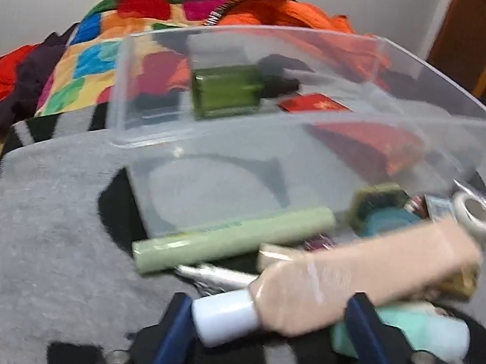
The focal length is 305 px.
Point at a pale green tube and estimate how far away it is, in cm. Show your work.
Location: (232, 239)
Opposite edges: (237, 220), (243, 254)
Span in pixels = sqrt((243 - 237)^2 + (254 - 220)^2) = 35 px
Real span: about 1.7 cm
Depth = focal length * real span / span in pixels = 305 * 1.7 / 35 = 14.8 cm
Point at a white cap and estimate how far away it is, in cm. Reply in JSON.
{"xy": [227, 317], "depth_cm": 11.3}
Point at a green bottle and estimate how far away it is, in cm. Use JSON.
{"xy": [227, 91], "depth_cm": 21.9}
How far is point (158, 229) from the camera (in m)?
0.144
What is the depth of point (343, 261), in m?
0.127
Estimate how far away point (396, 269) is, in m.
0.129
